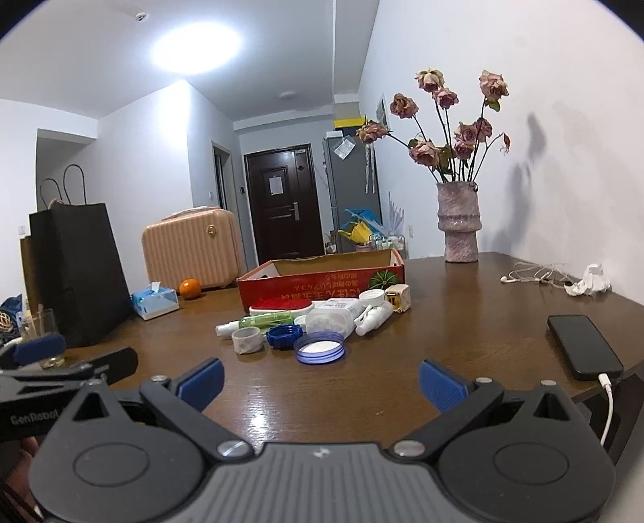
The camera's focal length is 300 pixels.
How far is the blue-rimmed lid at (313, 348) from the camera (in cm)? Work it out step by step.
Actual size ≈ 6.4 cm
Edge pixels: (295, 351), (343, 344)
Size in pixels = √((343 - 295)² + (351 - 344)²) = 49 px
Distance = focal length · actual size / size in pixels = 300 · 6.4 / 49 = 39.2 cm
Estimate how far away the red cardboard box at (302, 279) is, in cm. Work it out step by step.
Actual size ≈ 32.7 cm
Edge pixels: (239, 288), (403, 267)
Size in pixels = √((403 - 239)² + (288 - 267)²) = 165 px
Distance = focal length · actual size / size in pixels = 300 · 32.7 / 165 = 59.5 cm
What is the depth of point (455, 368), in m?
0.310
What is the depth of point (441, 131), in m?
1.243
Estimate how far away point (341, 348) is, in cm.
38.7
